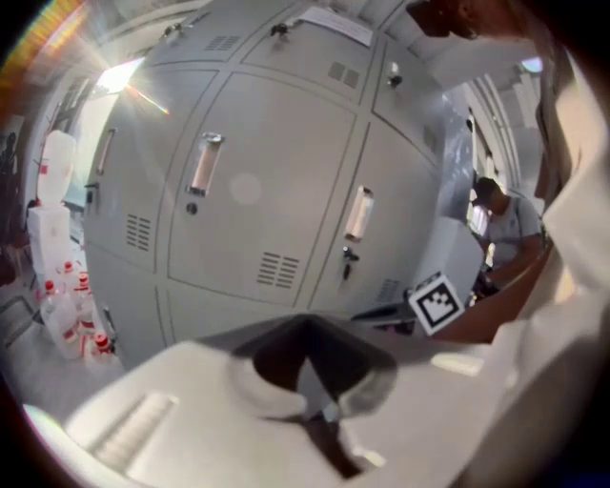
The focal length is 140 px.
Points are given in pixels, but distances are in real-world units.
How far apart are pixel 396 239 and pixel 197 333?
50.9cm

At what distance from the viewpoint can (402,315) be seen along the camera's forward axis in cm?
20.2

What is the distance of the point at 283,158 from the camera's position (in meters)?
0.218

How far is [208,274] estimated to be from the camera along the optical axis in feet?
0.752

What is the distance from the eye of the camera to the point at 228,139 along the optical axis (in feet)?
0.620

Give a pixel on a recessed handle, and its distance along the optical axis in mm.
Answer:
(205, 162), 188 mm

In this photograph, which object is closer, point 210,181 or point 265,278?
point 210,181

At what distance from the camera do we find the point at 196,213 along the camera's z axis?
203mm

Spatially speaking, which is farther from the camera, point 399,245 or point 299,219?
point 399,245

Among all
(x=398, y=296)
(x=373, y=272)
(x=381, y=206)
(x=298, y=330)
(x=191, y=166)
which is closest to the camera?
(x=298, y=330)

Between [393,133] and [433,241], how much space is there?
0.322 meters

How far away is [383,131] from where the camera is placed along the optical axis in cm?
24.4

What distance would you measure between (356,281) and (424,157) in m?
0.375

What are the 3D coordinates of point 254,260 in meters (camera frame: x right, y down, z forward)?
(-0.092, 0.030, 0.245)

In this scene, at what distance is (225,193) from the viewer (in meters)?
0.209

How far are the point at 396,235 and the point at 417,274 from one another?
166 millimetres

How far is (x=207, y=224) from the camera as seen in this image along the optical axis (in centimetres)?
21.2

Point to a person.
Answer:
(499, 214)

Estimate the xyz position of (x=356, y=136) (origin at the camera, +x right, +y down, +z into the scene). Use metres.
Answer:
(0.100, -0.212, 0.236)
